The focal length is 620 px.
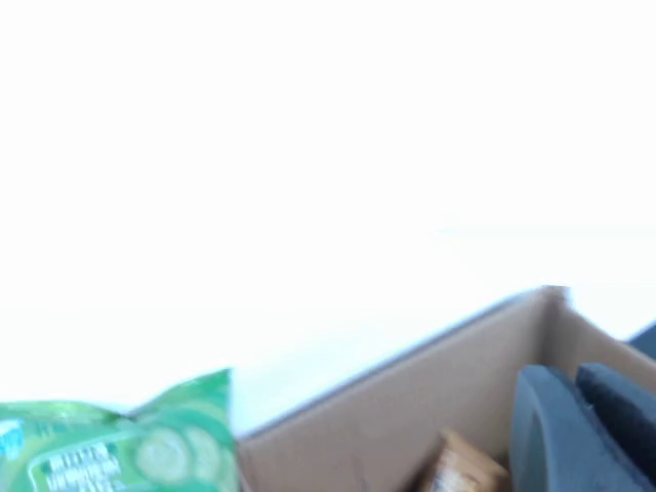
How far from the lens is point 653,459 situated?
0.289 feet

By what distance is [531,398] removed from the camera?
101 mm

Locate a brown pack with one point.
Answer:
[461, 470]

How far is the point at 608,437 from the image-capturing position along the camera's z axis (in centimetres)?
8.6

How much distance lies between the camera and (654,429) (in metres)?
0.09

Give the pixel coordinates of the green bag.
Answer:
(133, 446)

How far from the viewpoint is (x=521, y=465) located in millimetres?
107

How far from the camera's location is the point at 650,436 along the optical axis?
88 mm

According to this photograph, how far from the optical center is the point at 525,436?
10.4 centimetres
